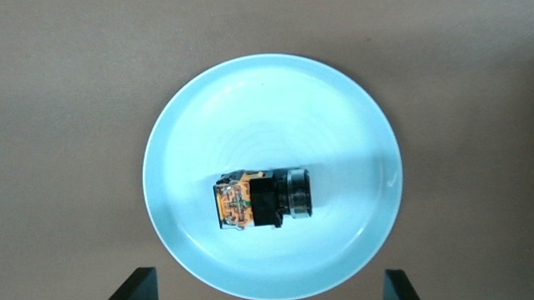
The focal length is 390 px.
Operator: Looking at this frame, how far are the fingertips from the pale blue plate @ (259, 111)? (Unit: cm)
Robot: approximately 14.5 centimetres
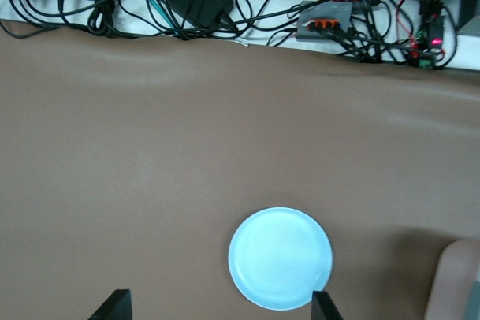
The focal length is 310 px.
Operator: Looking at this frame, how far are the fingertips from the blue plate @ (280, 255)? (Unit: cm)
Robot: approximately 41.5 centimetres
